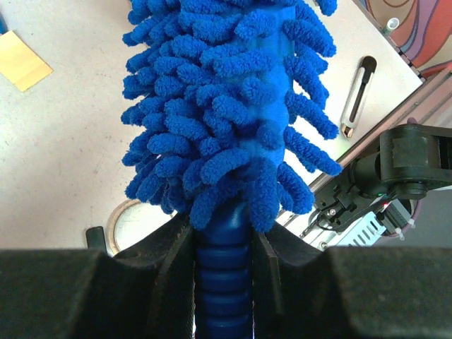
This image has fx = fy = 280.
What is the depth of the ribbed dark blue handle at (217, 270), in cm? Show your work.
Actual size ≈ 2.1 cm
Endpoints: (195, 270), (250, 270)
Apparent size = 250 - 195 = 55 px
Distance from the camera = focal length × actual size / apparent size = 280 × 2.1 / 55 = 10.7 cm
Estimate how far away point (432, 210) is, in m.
0.465
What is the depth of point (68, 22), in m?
0.415
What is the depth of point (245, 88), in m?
0.091
